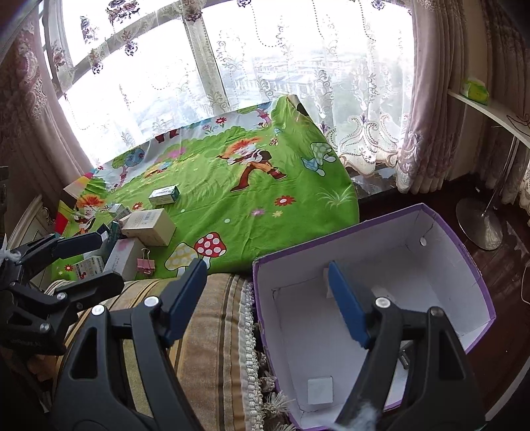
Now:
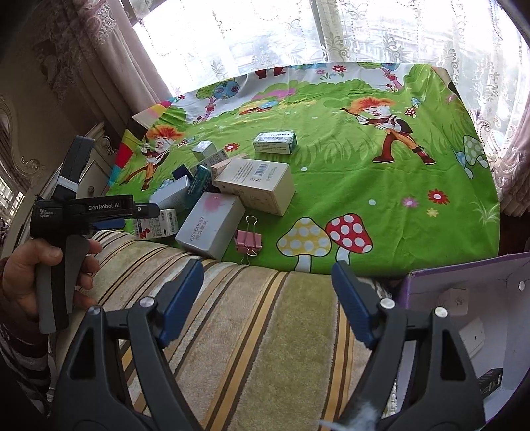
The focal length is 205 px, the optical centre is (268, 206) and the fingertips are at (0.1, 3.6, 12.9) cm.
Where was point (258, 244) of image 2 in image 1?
[152, 266]
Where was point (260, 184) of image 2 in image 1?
[146, 225]
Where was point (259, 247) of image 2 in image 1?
[153, 268]
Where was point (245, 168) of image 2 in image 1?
[139, 217]
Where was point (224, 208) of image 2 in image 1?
[129, 247]
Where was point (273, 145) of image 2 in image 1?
[162, 198]
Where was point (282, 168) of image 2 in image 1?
[159, 211]
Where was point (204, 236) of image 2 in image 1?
[118, 267]
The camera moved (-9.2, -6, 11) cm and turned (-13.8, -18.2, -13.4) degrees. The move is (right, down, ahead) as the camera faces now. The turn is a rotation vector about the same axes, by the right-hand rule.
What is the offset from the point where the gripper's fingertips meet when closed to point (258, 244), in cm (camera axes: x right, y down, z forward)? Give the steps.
Same point in image 1: (152, 266)
Lens distortion: too large to triangulate
Depth ~ 24.8 cm
Right of the camera ~ -1.3 cm
Down from the camera ~ 4.8 cm
From the fingertips = (right, down, depth) - fingertips = (-1.3, 4.8, 24.8) - (0.1, 3.6, 12.9) = (-1.4, 1.2, 11.9) cm
If I closed now, would that point be between the fingertips? no
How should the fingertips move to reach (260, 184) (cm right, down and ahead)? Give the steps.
Same point in image 1: (146, 225)
Lens distortion: too large to triangulate
Depth ~ 25.3 cm
Right of the camera = (x - centre x) * depth / focal length = (260 - 268) * 25.3 / 205 = -1.0 cm
Down from the camera = (y - centre y) * depth / focal length = (184 - 206) * 25.3 / 205 = -2.7 cm
From the fingertips = (right, down, depth) - fingertips = (-1.0, -2.7, 25.3) - (0.1, 3.6, 12.9) = (-1.1, -6.3, 12.4) cm
If I closed now, would that point be between the fingertips? no
